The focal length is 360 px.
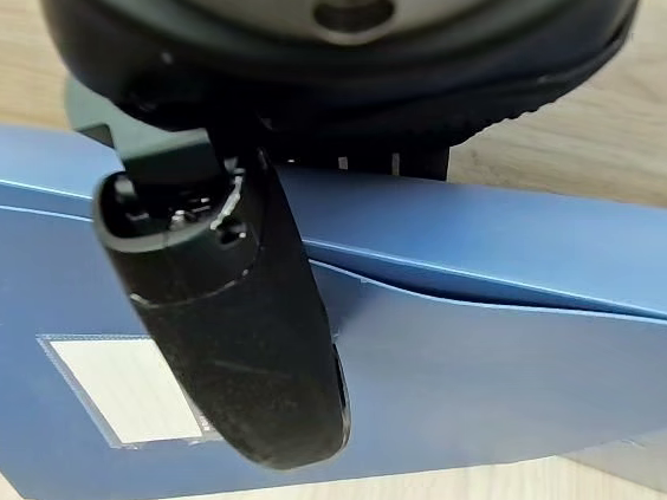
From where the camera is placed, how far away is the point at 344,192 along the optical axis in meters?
0.094

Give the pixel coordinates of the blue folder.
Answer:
[481,312]

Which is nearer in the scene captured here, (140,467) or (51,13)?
(51,13)

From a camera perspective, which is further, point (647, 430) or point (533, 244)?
point (647, 430)

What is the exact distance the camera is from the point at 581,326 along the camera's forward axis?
0.086 metres

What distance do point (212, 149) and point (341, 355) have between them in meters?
0.070

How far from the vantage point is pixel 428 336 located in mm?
94

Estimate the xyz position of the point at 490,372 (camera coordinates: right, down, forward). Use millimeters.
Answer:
(45, 35, 104)

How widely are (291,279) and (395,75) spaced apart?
3.5cm

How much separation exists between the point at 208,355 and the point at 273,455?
0.039 meters

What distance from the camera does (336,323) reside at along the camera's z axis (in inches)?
3.67

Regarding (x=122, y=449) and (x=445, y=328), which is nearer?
(x=445, y=328)

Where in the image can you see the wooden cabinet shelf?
[614,101]

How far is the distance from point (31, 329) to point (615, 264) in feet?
0.531

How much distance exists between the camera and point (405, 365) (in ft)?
0.342

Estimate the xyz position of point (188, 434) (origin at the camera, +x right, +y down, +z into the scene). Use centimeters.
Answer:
(-6.0, 7.6, 14.8)

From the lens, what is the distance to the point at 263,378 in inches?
2.65

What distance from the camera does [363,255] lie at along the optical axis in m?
0.082

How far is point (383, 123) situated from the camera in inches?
2.42
